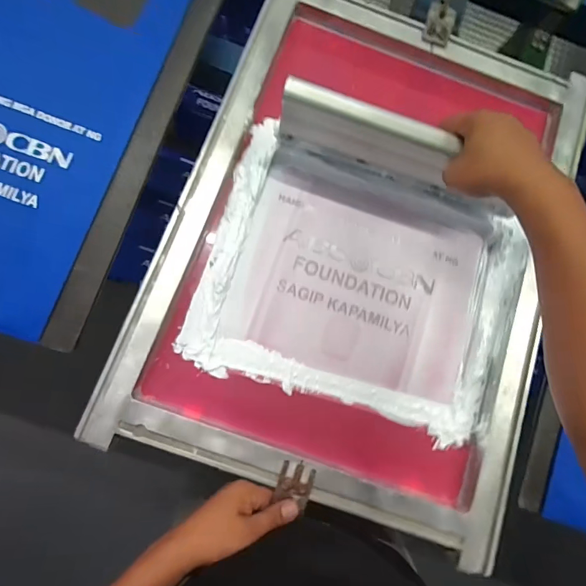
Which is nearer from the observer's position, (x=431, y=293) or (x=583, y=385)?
(x=583, y=385)

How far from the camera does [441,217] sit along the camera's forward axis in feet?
1.725

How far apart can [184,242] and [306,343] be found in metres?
0.192

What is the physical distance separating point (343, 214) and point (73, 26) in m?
0.449

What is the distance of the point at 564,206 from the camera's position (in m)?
0.309

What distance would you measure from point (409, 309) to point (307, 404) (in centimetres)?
18.2

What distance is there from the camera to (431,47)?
558mm

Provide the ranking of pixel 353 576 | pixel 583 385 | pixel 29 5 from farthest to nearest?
pixel 29 5 → pixel 353 576 → pixel 583 385

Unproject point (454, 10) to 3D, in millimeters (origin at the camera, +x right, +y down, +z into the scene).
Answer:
(233, -408, 571)

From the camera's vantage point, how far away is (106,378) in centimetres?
43.5

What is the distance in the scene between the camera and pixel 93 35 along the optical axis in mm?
541

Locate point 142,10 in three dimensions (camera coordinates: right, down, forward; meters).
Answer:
(-0.210, -0.395, 0.552)

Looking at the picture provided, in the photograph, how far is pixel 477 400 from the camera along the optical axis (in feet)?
1.636

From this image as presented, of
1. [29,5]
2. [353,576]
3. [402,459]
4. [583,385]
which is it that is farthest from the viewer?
[29,5]

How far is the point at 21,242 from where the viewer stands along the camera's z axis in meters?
0.504

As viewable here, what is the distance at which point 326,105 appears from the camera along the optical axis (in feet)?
1.328

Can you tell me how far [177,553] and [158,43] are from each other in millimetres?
621

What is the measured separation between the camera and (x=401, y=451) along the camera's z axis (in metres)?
0.486

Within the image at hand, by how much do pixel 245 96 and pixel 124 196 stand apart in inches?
8.05

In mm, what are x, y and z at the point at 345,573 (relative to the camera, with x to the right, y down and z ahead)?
(46, 249, 352)

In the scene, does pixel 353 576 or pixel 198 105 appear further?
pixel 198 105

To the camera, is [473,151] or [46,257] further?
[46,257]

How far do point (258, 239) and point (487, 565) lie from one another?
45.9 cm
